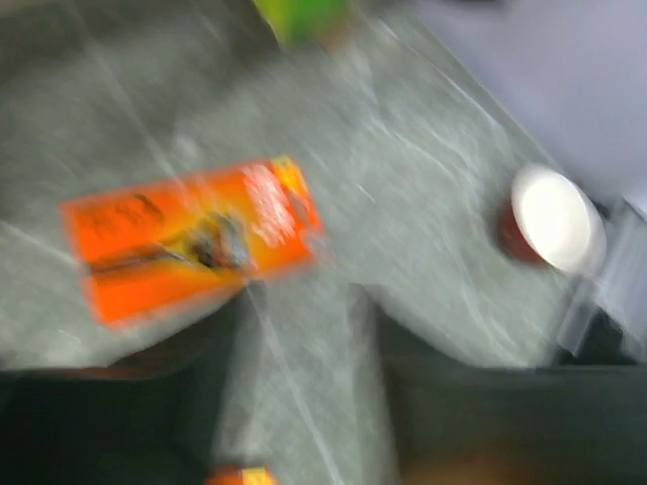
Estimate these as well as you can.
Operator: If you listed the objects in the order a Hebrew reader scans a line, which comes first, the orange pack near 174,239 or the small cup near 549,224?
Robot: the small cup
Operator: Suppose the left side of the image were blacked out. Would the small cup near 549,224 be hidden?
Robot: no
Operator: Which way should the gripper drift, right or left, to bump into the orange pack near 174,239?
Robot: left
